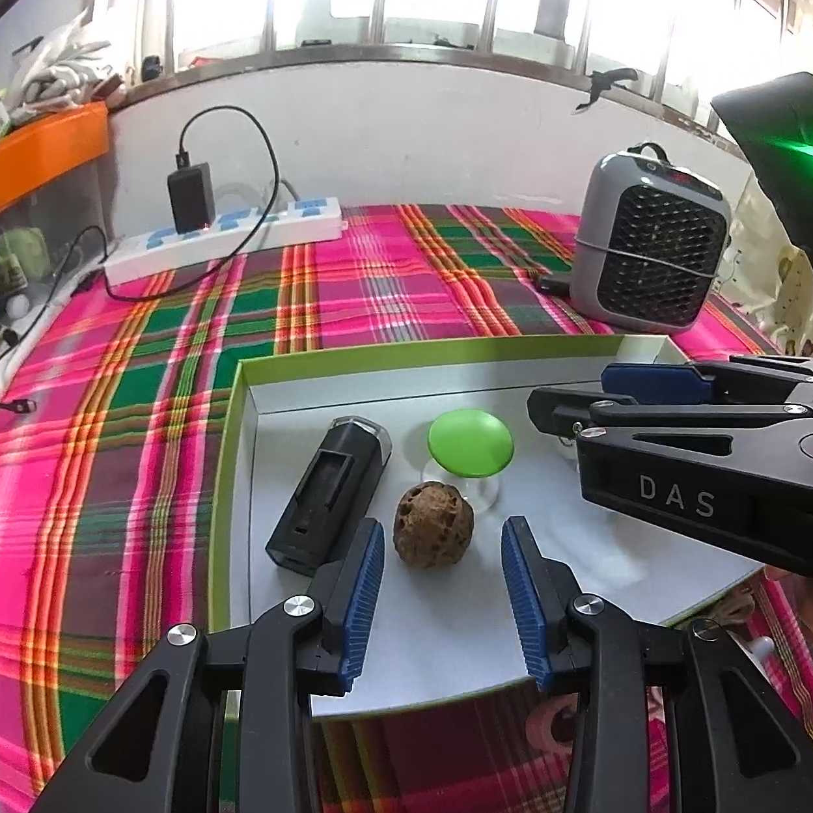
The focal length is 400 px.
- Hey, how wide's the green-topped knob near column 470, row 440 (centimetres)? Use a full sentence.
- Side to side, the width of the green-topped knob near column 470, row 440 is about 3.3 centimetres.
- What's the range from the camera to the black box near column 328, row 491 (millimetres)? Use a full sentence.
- The black box near column 328, row 491 lies at roughly 138 millimetres from the camera.
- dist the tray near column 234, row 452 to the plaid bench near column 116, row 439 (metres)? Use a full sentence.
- A straight line from the tray near column 234, row 452 to the plaid bench near column 116, row 439 would be 0.101 metres long.
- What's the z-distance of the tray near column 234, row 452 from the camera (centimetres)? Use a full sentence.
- Measured from the camera, the tray near column 234, row 452 is 14.1 centimetres away.
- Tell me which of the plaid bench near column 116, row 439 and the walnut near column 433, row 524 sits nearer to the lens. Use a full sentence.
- Of the plaid bench near column 116, row 439 and the walnut near column 433, row 524, the shallower in depth is the walnut.
